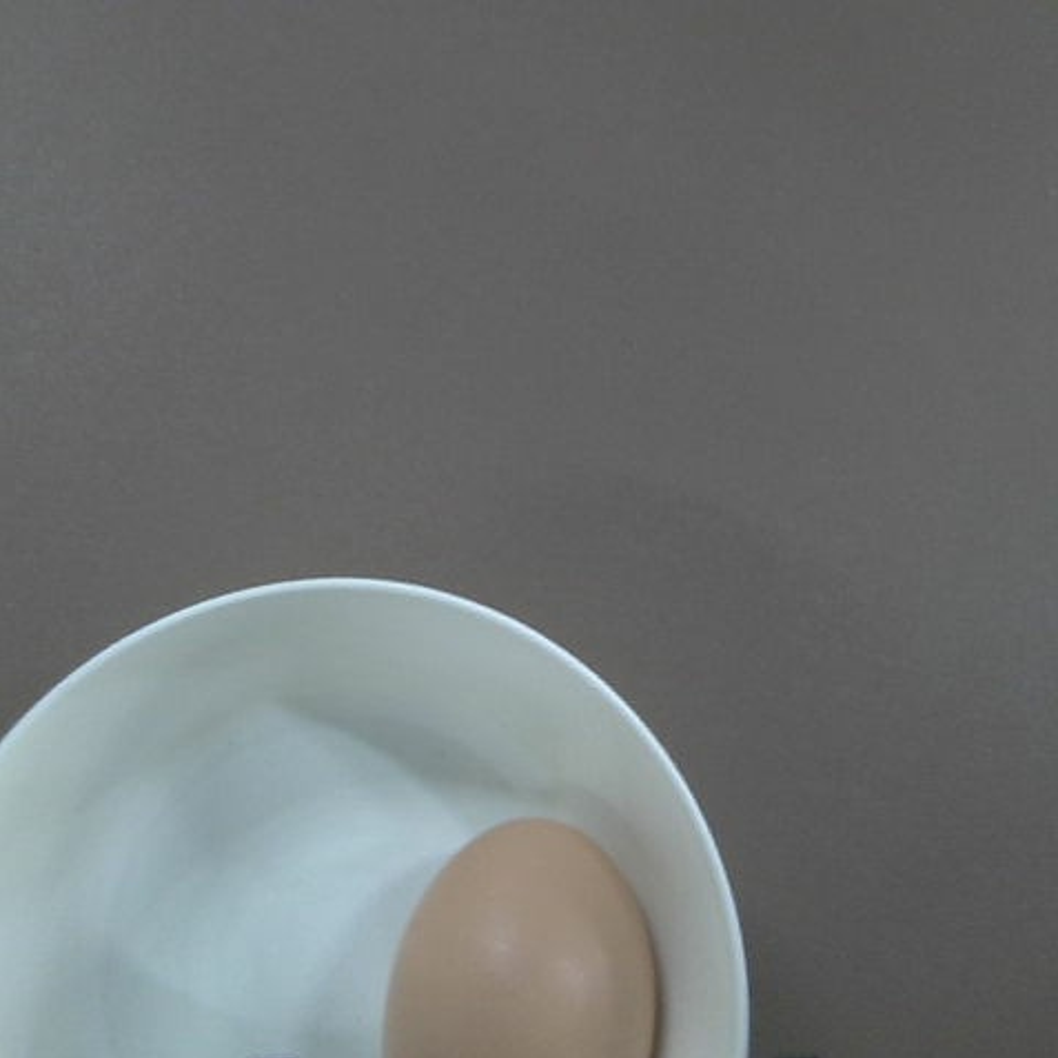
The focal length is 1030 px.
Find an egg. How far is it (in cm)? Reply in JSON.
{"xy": [526, 963], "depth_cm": 15.1}
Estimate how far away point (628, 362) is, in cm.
22.2
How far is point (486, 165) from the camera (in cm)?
23.3
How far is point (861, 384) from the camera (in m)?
0.223
